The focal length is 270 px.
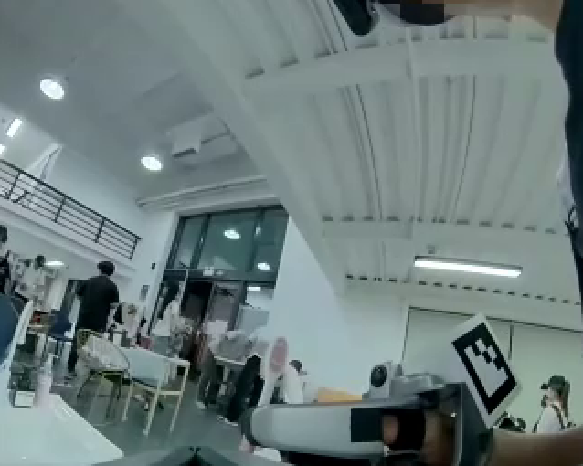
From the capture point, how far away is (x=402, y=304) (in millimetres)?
4486

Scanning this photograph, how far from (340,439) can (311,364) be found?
4665 millimetres

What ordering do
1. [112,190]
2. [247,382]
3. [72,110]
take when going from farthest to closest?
1. [112,190]
2. [72,110]
3. [247,382]

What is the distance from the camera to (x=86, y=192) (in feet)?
18.588

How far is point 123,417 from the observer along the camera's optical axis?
1.623m

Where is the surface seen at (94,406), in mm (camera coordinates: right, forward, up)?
(-1705, 1697, -1537)

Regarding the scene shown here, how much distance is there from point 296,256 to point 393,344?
2.267 meters

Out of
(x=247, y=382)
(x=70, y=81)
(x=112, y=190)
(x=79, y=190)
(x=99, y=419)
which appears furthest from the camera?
(x=112, y=190)

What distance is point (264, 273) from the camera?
5697mm

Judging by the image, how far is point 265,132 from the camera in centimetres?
204.6

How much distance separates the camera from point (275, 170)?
2361mm

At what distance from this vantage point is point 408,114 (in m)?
1.976

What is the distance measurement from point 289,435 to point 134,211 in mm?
7962

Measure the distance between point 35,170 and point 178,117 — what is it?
3.725 metres

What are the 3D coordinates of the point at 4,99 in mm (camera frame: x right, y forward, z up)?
(-5564, 3815, 3439)

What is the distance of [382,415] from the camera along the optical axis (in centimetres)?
14.6

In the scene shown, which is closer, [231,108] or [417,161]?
[231,108]

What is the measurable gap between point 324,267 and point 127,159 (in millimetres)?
5548

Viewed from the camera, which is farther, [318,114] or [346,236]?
[346,236]

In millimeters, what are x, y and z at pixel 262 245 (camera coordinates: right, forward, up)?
(-611, 6045, -264)

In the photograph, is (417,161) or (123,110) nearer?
(417,161)

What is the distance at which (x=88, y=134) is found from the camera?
17.804 feet

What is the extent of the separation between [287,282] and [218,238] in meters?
2.271
